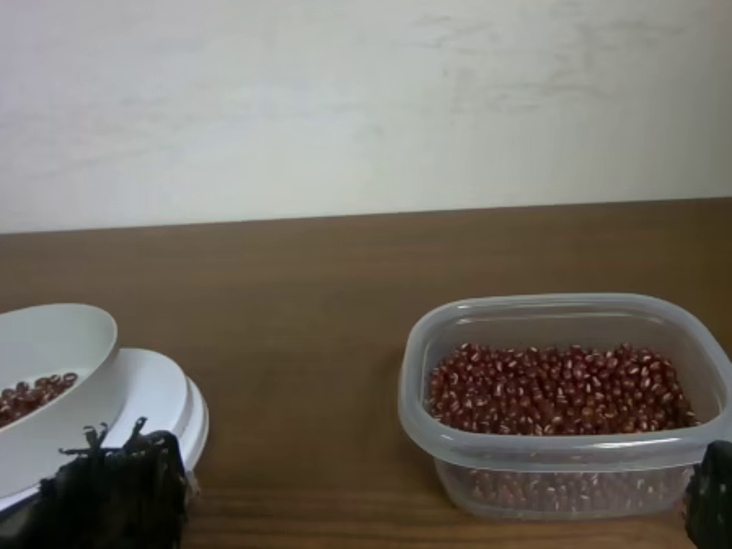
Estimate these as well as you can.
With respect to the gripper tips, the lateral displacement of the round white bowl located at (x=43, y=341) is 0.25 metres left.
The forward distance from the fingertips along the gripper's axis to the round white bowl located at (x=43, y=341) is 0.20 metres.
